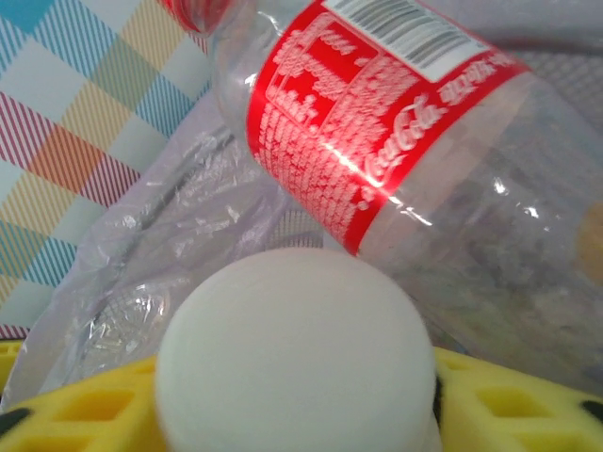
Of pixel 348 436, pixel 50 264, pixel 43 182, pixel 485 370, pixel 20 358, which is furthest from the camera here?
pixel 50 264

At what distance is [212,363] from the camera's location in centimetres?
6.2

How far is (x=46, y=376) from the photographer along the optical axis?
0.30m

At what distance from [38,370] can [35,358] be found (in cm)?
1.0

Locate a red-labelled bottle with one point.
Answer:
[377, 122]

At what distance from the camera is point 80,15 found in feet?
1.80

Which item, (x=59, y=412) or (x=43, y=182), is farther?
(x=43, y=182)

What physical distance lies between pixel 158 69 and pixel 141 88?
0.05 metres

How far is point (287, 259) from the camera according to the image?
8.0 centimetres

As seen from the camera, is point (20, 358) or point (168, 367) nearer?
point (168, 367)

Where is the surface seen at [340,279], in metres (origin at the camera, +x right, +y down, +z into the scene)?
(0.009, 0.010, 0.074)

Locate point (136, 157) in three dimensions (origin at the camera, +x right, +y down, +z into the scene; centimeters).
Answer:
(-30.3, -13.1, 69.4)

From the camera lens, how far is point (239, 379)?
6.0cm

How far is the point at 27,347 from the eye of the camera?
0.957 feet

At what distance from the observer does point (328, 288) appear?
7.3 cm

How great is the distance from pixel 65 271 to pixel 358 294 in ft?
2.48

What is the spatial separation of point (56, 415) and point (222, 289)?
1.37 inches

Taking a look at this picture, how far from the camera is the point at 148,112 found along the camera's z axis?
678mm
